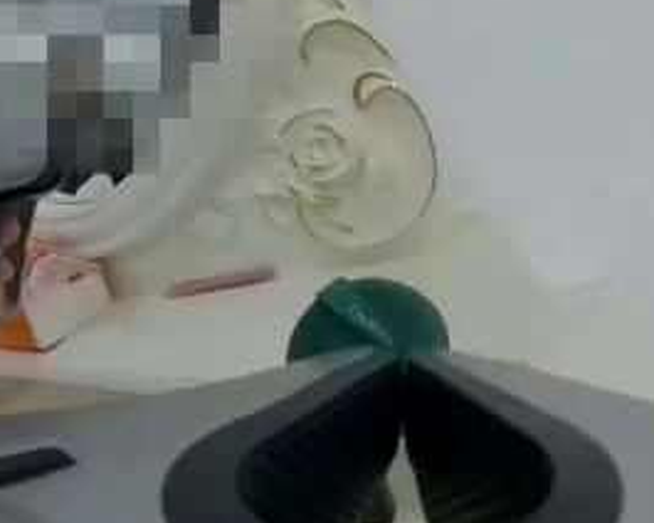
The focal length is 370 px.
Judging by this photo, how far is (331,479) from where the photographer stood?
0.310 ft

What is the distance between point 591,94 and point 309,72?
0.22 metres

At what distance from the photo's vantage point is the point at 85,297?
0.31 meters

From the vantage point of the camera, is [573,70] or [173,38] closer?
[573,70]

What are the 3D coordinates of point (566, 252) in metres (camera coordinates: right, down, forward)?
(0.192, 0.002, 0.266)

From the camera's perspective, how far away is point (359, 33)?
222mm

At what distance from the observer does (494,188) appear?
0.843 feet

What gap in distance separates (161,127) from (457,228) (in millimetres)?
236

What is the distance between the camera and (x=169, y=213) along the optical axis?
11.64 inches

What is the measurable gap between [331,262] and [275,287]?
0.159 feet

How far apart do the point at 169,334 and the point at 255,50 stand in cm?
21.0

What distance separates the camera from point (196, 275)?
323 millimetres

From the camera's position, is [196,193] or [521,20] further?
[196,193]

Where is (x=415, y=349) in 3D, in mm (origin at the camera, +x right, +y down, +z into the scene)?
(26, 27, 114)

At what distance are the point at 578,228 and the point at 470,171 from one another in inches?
4.20

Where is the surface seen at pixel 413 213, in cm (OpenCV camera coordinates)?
(5.9, -3.2, 25.2)

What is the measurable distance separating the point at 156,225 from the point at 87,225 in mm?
66

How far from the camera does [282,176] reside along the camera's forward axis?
0.27 m

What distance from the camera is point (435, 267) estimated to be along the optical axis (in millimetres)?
264

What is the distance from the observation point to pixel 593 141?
23.3 centimetres
